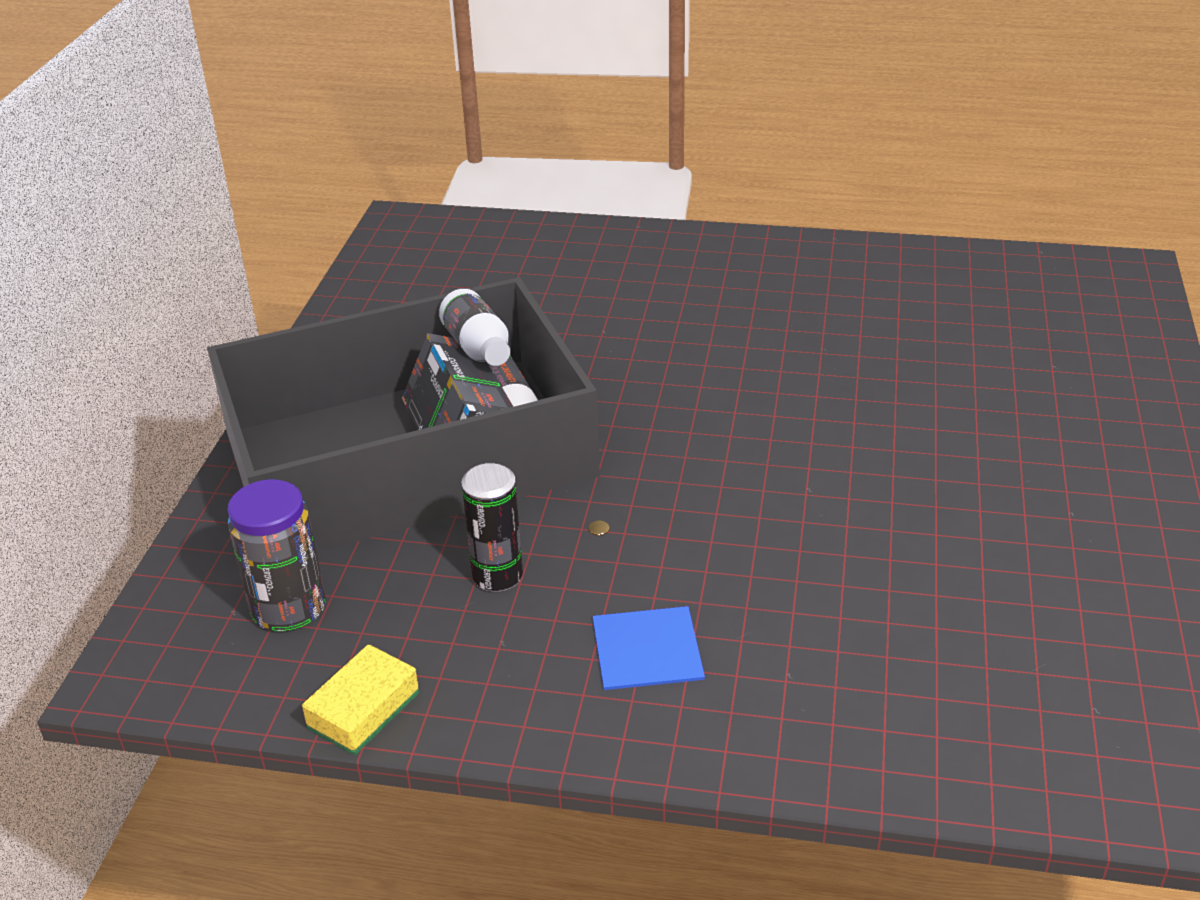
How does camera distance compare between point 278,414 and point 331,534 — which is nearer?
point 331,534

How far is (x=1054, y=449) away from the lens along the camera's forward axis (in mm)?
1632

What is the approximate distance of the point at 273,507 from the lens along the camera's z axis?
53.77 inches

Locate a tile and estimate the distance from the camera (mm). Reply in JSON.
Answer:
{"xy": [647, 648], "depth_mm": 1396}

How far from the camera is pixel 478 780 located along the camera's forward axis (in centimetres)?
128.3

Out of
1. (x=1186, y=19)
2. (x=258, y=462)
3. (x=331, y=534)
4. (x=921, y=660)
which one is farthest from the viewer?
(x=1186, y=19)

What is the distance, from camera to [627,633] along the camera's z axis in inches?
55.64

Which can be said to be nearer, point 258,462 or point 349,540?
point 349,540

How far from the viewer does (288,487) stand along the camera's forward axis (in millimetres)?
1389

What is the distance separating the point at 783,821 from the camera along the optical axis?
4.068ft

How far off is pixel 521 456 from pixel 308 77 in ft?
9.59

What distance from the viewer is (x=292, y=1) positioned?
15.255ft

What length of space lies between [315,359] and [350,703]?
0.52 meters

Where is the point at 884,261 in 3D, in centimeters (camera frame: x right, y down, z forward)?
(39.5, -26.2, 197.4)

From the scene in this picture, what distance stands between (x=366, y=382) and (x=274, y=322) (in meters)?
1.45

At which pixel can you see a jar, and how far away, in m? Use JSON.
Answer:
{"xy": [276, 555], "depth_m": 1.367}

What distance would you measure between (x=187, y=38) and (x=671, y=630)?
1.19 m

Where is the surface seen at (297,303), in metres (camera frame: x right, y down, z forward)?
(-0.674, -0.326, 3.167)

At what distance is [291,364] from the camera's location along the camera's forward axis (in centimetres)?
167.8
